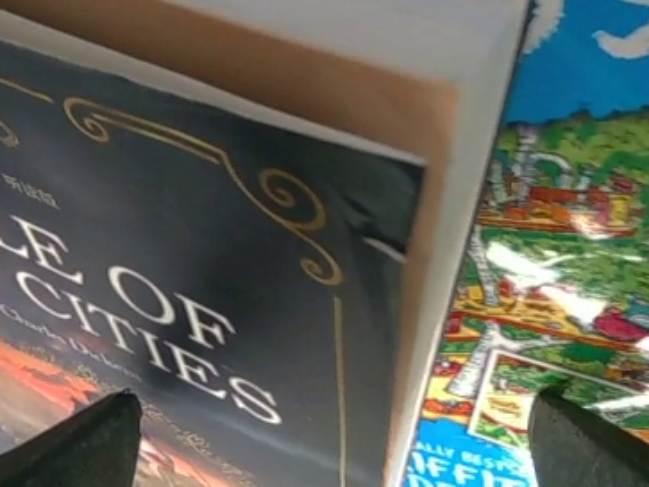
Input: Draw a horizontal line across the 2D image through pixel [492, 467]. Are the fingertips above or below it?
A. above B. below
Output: A
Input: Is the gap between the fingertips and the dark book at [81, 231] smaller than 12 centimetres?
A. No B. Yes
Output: B
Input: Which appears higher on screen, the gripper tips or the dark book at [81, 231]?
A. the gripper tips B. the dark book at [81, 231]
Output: B
